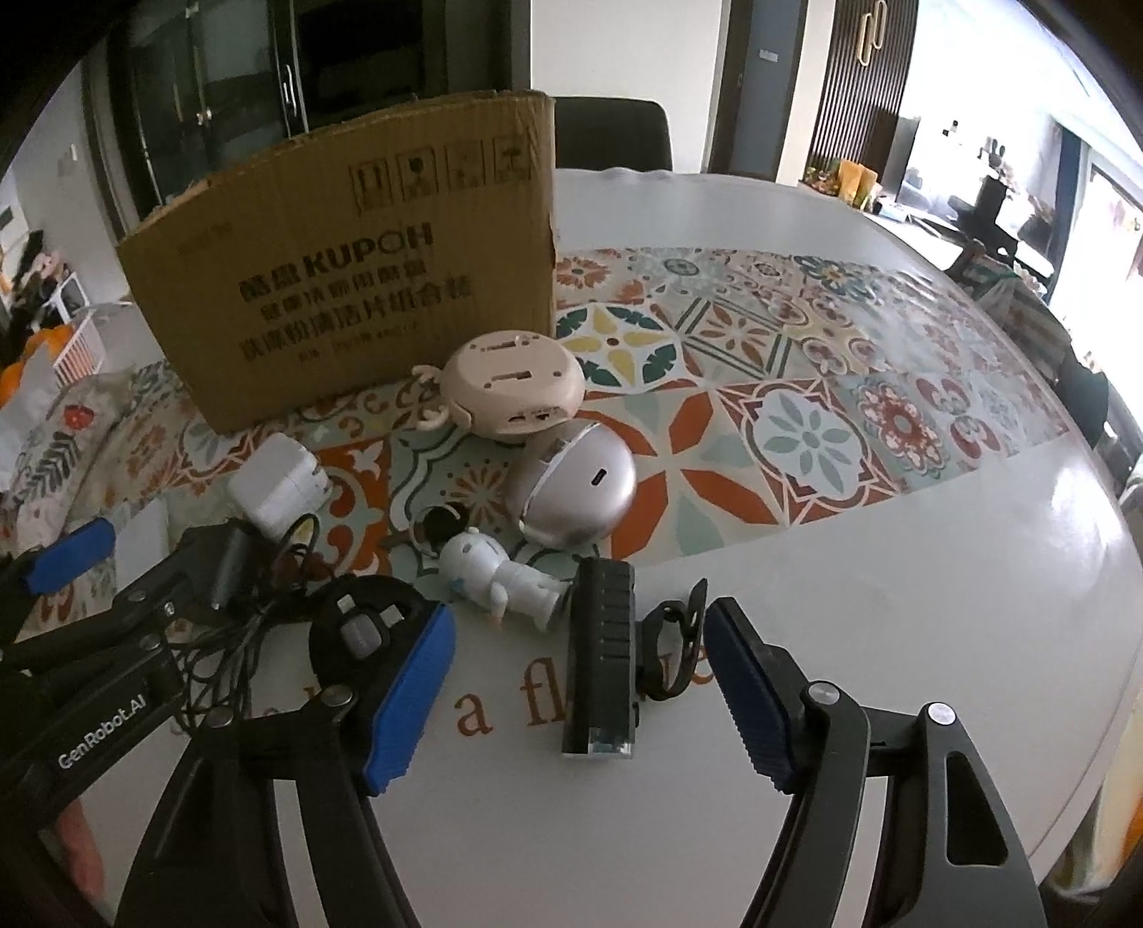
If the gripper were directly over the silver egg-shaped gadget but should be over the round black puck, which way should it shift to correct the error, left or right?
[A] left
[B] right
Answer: A
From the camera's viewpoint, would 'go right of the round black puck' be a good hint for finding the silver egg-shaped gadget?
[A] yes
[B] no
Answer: A
